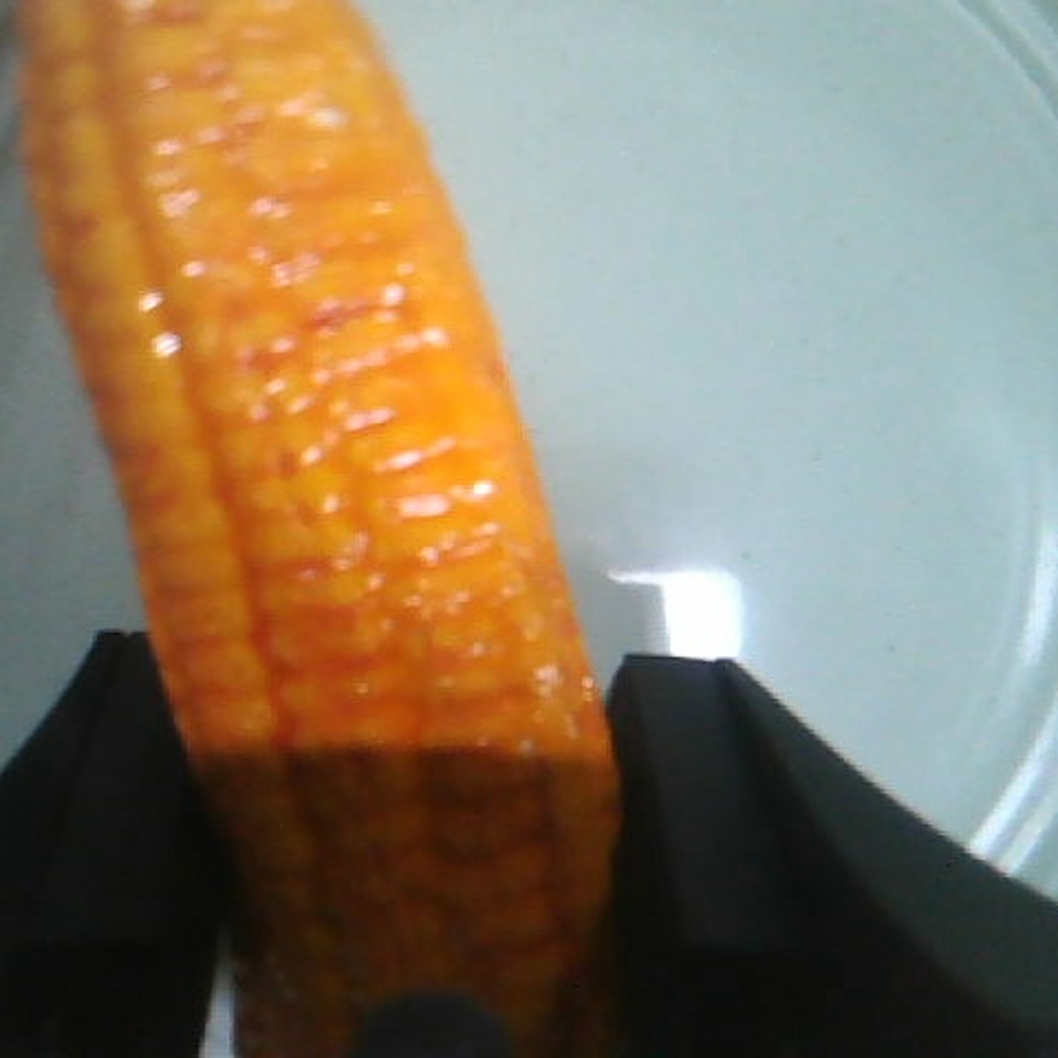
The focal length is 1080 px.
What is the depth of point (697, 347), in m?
0.131
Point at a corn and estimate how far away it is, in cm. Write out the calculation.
Pixel: (369, 644)
Edges: (139, 568), (533, 471)
Apparent span = sqrt((533 - 139)^2 + (568 - 471)^2) = 406 px
Physical span: about 3.3 cm
Depth = focal length * physical span / apparent span = 1080 * 3.3 / 406 = 8.8 cm
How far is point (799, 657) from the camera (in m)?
0.138
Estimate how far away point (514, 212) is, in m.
0.125
